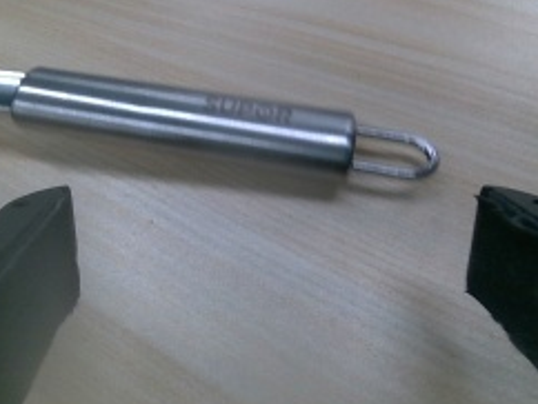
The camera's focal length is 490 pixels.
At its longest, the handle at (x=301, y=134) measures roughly 12.8 centimeters.
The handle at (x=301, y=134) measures 1.6 centimeters across.
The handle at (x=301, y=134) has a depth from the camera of 13.5 centimeters.
